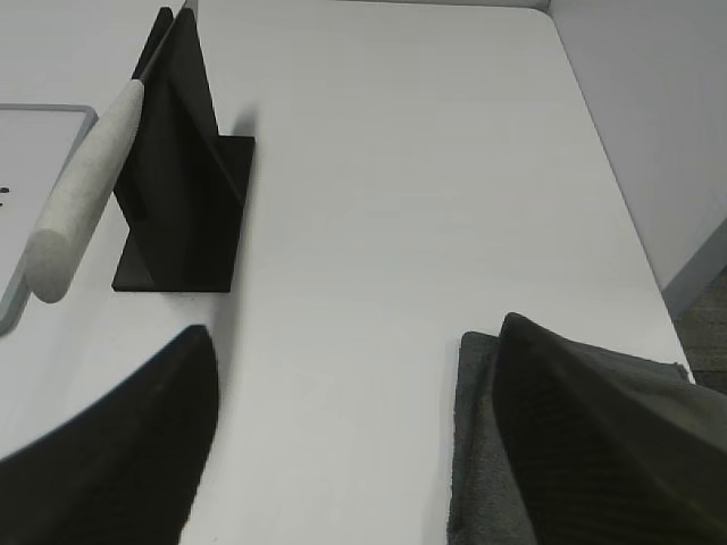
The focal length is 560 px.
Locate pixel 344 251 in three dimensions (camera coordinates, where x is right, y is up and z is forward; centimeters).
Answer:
(-1.5, 0.0, 41.0)

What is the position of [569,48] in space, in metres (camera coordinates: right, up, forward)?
(0.210, 0.209, 0.578)

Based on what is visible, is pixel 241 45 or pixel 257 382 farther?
pixel 241 45

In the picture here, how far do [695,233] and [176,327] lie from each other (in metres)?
0.346

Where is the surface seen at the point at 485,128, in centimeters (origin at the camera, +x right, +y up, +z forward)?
(10.8, 11.0, 50.3)

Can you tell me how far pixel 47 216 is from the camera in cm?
22.5

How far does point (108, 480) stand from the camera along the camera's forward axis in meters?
0.070

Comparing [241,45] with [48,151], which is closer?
[48,151]

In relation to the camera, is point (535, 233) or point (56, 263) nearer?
point (56, 263)

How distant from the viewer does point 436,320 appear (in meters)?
0.378

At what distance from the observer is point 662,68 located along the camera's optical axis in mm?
413

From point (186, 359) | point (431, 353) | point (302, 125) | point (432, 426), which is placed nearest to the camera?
point (186, 359)

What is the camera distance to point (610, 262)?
16.38 inches

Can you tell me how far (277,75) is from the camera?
538 mm

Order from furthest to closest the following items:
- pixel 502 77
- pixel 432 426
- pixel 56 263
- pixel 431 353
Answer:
pixel 502 77 > pixel 431 353 > pixel 432 426 > pixel 56 263

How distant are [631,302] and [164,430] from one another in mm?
377

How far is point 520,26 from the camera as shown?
2.006ft

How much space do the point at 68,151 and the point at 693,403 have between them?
18.96 inches

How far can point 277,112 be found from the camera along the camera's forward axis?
0.504 metres

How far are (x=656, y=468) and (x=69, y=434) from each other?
7.5cm

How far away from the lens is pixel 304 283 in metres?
0.392

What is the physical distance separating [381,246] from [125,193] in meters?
0.183

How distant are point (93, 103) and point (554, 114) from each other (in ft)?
1.369
